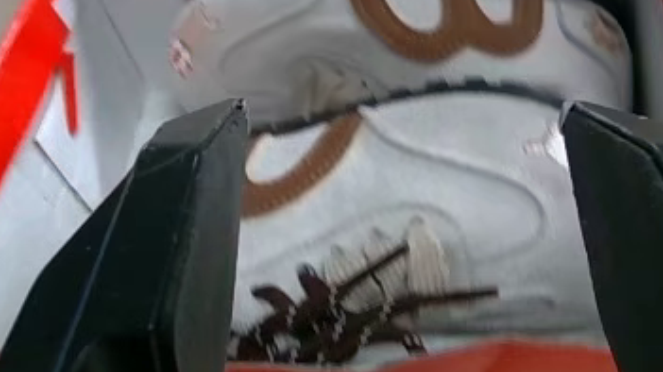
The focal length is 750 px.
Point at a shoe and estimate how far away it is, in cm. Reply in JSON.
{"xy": [301, 40], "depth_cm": 23.6}
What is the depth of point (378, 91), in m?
0.226
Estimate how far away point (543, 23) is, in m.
0.221
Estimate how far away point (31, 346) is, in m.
0.061
